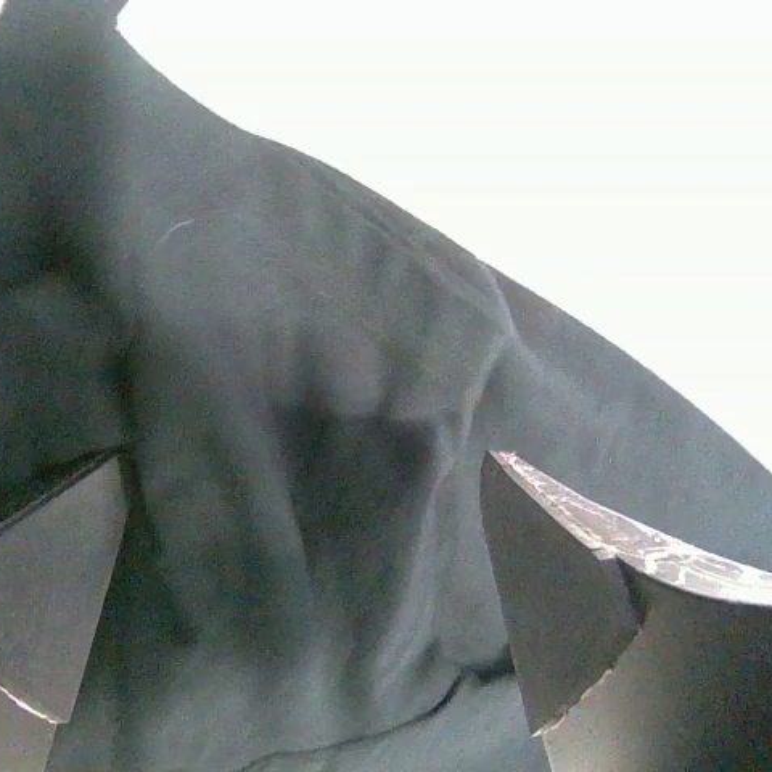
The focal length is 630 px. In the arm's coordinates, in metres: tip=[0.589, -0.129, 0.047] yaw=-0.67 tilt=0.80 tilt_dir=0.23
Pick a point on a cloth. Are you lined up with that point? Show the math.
Cloth: pixel (140, 277)
Where the gripper would land if lowered straight down: (277, 447)
Error right in the picture ≈ -0.029 m
Error up in the picture ≈ 0.043 m
Picture right, in the arm's axes = (cos(yaw), sin(yaw)) = (cos(-0.67), sin(-0.67)) = (0.784, -0.621)
Picture up, in the arm's axes = (-sin(yaw), cos(yaw)) = (0.621, 0.784)
Move = error right * picture right + error up * picture up = -0.029 * (0.784, -0.621) + 0.043 * (0.621, 0.784) = (0.004, 0.052) m
Target = tip + move = (0.589, -0.129) + (0.004, 0.052) = (0.593, -0.077) m
Distance to move = sqrt(0.004^2 + 0.052^2) = 0.052 m
Lined up (within 0.02 m)? 0.052 >= 0.02, so no
